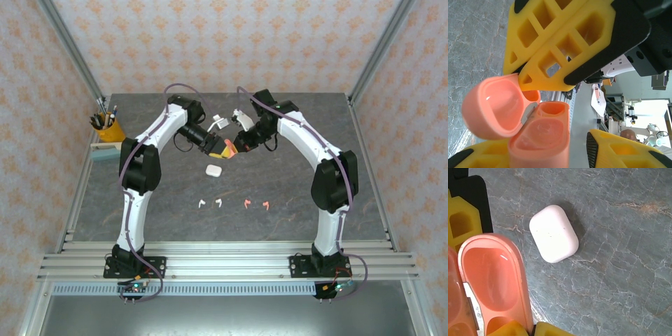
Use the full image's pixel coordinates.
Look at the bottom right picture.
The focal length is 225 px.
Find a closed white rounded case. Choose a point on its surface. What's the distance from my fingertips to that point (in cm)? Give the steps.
Where the fingertips would meet: at (534, 333), depth ≈ 9.3 cm
Closed white rounded case: at (554, 233), depth ≈ 23.7 cm
Forward = object depth − fingertip depth = 23.7 − 9.3 = 14.4 cm
Right of the fingertips ≈ 2.1 cm
Down from the fingertips ≈ -5.2 cm
Distance = √(forward² + right² + down²) = √(14.4² + 2.1² + (-5.2)²) = 15.5 cm
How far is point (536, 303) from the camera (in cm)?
26.7
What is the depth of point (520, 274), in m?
0.074
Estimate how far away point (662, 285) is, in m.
0.206
